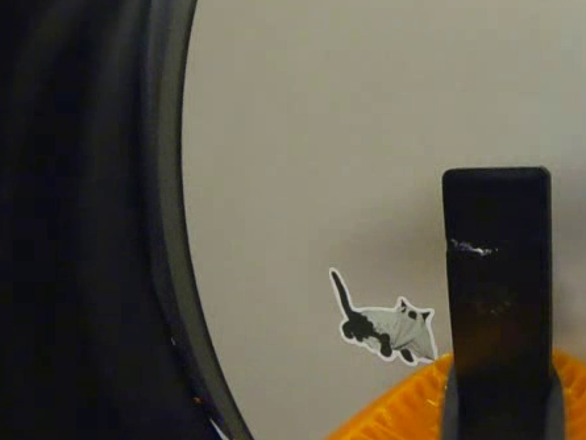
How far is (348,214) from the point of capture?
0.18 meters

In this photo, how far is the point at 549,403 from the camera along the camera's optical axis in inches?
3.65

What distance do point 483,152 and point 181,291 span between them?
0.21 meters

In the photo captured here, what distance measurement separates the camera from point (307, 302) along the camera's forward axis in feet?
0.67

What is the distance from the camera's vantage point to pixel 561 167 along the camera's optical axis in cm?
11.7

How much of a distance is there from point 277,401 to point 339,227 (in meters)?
0.14

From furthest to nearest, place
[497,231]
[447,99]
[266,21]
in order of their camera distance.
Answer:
[266,21] > [447,99] > [497,231]

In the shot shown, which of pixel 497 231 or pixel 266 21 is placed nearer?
pixel 497 231

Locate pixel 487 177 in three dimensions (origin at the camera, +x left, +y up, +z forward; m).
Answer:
(-0.048, 0.012, 0.096)

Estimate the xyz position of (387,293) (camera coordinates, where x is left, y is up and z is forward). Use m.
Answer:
(-0.038, -0.034, 0.170)

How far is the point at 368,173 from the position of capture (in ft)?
0.55

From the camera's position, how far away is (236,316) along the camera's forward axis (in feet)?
0.80

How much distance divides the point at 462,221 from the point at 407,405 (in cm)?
6.6

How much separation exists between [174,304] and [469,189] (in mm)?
775

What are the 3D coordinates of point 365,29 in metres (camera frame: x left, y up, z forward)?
(-0.025, 0.091, 0.163)

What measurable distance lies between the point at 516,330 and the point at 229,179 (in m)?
0.17

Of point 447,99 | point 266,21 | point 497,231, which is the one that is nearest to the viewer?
point 497,231

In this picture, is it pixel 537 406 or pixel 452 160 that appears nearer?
pixel 537 406

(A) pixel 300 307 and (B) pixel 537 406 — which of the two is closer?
(B) pixel 537 406

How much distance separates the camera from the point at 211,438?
32.92 inches

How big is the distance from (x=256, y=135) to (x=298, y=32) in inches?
2.36

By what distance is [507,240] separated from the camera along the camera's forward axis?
96 mm

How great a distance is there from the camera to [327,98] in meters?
0.18
